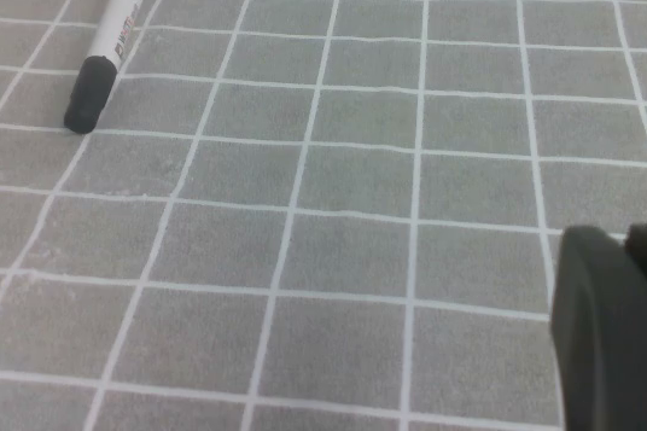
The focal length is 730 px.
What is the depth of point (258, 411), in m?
0.227
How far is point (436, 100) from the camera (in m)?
0.329
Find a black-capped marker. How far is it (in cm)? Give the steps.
Pixel: (111, 39)
Edge pixels: (96, 32), (126, 45)
Size in the image = sqrt((126 - 96)**2 + (45 - 32)**2) = 33 px
Real size ~ 1.5 cm
Depth = focal length * real size / size in the image = 730 * 1.5 / 33 = 33.2 cm
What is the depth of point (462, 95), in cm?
33.1
